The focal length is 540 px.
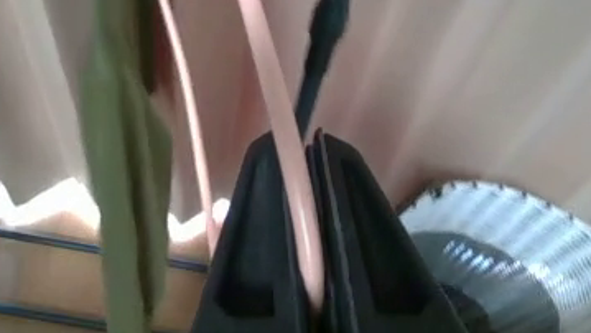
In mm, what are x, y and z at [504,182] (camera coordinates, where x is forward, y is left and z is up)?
(971, -368, -28)

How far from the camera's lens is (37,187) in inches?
44.09

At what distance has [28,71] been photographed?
860 millimetres

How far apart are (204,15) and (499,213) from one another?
0.577 metres

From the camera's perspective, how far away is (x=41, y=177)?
3.679 ft

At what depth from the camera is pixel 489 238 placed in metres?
0.950

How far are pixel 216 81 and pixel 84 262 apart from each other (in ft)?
1.707

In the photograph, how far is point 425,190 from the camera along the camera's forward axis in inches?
39.62

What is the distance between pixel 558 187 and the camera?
3.183 feet

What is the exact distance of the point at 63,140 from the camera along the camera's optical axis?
1027 mm

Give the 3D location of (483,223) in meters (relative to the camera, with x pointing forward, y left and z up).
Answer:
(0.946, -0.322, -0.098)

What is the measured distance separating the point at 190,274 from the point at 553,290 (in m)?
0.660

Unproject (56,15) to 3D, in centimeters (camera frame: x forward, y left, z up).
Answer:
(70.3, 31.9, 20.2)

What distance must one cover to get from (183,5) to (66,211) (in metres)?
0.625

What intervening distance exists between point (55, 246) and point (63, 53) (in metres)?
0.483

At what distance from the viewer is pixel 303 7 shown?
0.709 meters

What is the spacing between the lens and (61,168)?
1.123m

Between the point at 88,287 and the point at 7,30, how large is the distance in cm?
52.7
